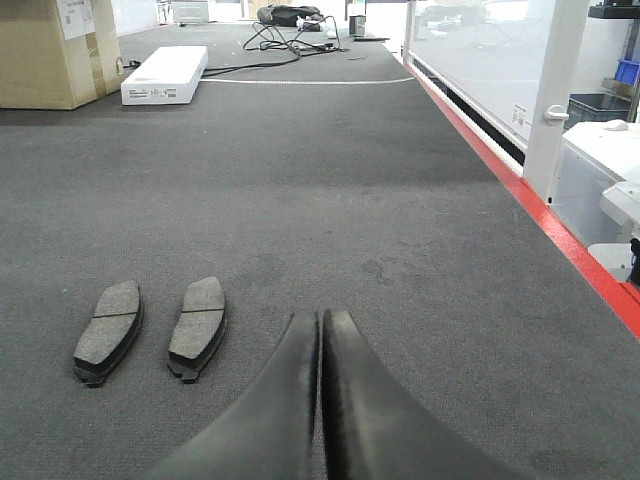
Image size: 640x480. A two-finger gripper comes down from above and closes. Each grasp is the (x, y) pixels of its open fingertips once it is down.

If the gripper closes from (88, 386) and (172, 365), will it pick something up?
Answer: No

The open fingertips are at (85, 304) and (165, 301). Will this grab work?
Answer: Yes

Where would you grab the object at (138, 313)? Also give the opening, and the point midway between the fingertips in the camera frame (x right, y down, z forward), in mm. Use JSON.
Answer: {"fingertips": [[78, 330], [153, 325]], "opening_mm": 56, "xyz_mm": [-158, 82, 390]}

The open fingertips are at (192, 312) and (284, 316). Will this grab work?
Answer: No

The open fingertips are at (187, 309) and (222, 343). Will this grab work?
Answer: No

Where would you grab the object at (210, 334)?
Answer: [[167, 327], [240, 324]]

